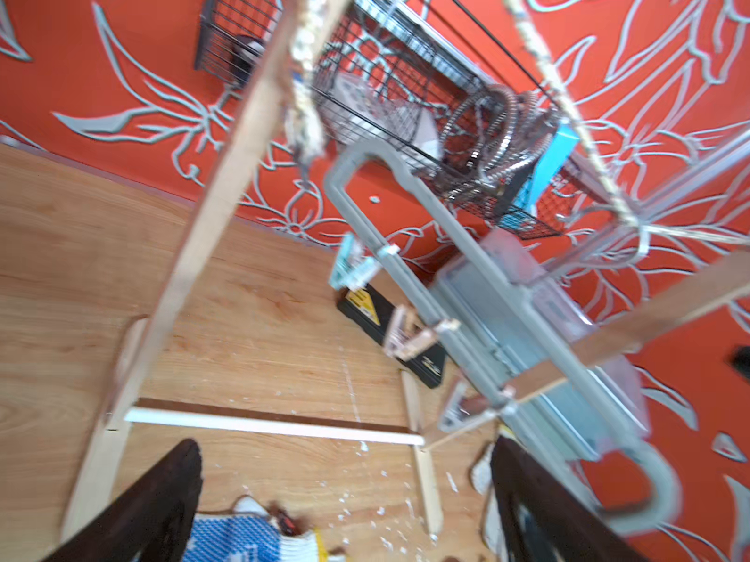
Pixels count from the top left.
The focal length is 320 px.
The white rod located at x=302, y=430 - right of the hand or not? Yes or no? No
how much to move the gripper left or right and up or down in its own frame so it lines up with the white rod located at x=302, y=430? Left by 55 mm and down by 278 mm
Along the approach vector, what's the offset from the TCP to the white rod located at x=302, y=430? Approx. 226 mm
